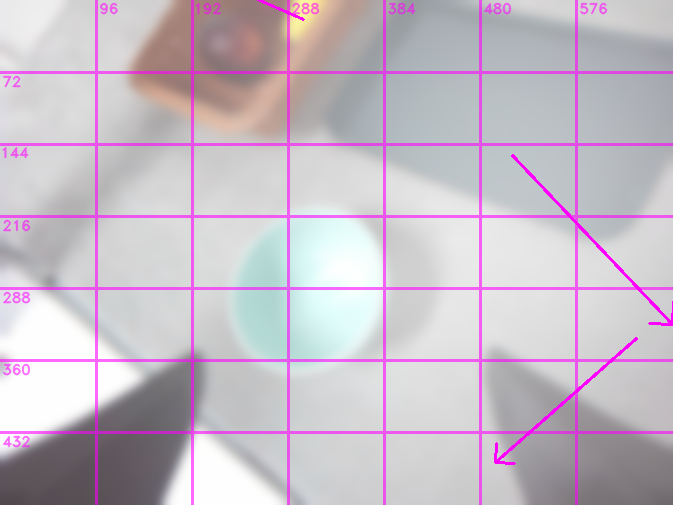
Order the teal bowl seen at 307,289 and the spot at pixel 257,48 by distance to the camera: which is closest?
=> the teal bowl seen at 307,289
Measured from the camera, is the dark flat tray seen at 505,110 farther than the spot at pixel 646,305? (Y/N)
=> Y
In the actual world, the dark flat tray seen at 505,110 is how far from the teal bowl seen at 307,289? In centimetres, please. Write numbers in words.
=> twenty-one centimetres
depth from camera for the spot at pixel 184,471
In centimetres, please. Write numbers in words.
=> thirty-eight centimetres
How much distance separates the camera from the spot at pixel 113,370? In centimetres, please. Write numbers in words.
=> forty-four centimetres
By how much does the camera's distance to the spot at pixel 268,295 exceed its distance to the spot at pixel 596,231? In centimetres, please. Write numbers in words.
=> six centimetres
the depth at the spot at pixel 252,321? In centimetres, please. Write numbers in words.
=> thirty-five centimetres
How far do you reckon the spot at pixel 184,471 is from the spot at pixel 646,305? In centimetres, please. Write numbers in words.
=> thirty-five centimetres
